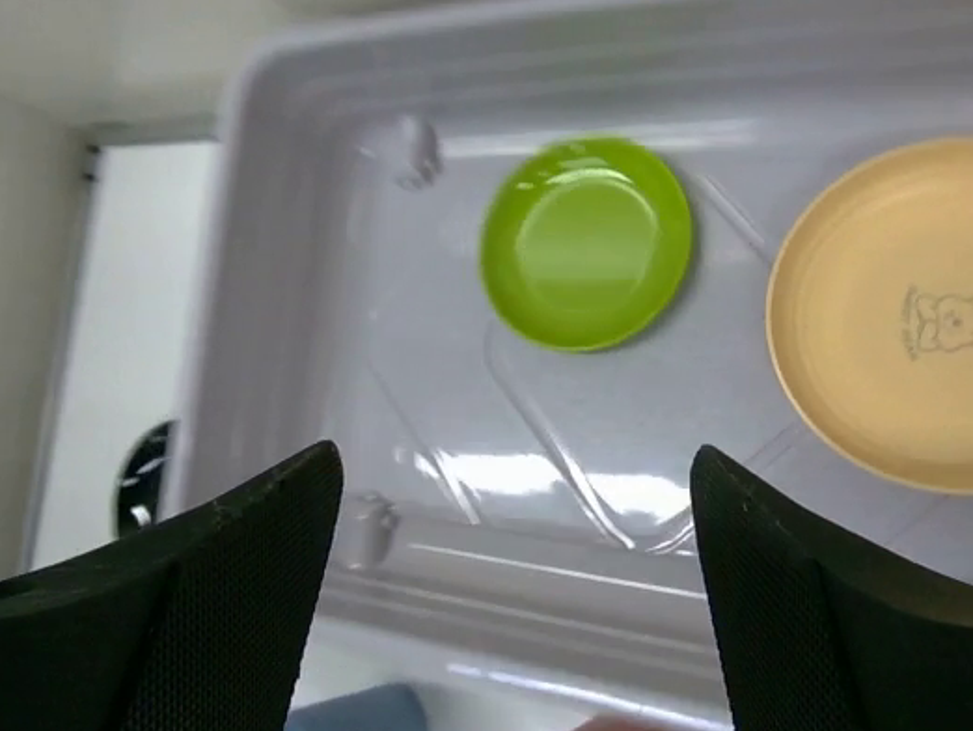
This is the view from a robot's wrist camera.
**What's the actual width across the green plate at (x=586, y=248), in cm?**
~14.8 centimeters

**What depth would a depth sensor at the camera report for the yellow-orange plate at (x=945, y=295), in cm?**
~42.1 centimeters

